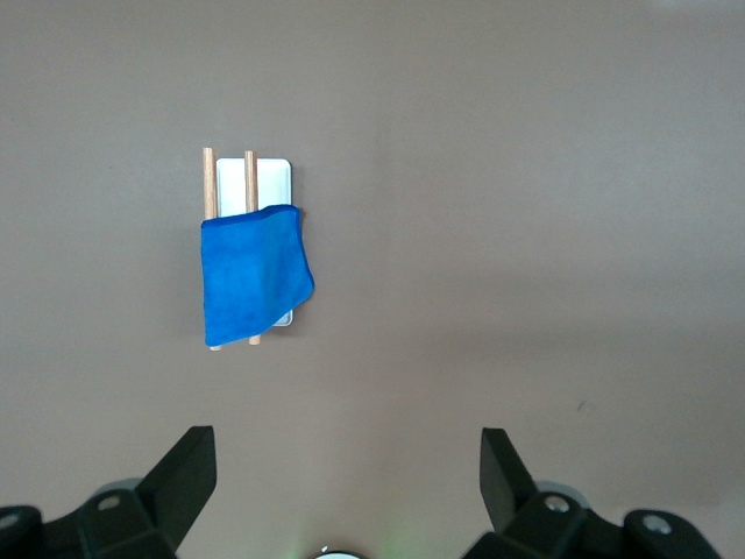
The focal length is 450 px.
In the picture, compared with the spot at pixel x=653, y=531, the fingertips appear higher.
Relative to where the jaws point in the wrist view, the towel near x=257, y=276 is 3.7 centimeters up.
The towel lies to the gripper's left.
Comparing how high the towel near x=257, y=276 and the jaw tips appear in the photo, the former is higher.
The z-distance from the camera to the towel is 56.3 centimeters.
